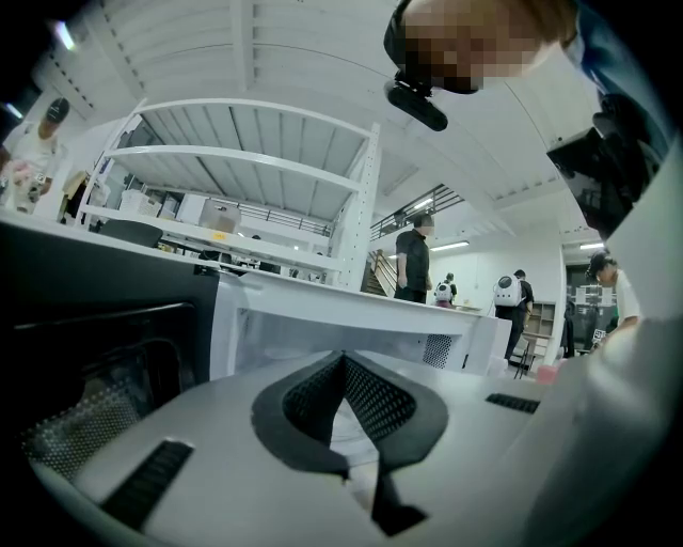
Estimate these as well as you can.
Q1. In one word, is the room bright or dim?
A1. Bright

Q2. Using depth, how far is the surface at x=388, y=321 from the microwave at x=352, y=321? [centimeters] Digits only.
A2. 3.8

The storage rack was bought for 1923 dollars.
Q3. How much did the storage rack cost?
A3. The storage rack cost 1923 dollars.

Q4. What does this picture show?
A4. A fisheye view past a black gripper shows a bright white indoor workspace with metal shelving, a dark appliance on the left and several people standing around.

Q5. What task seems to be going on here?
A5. Using a gripper near a dark appliance

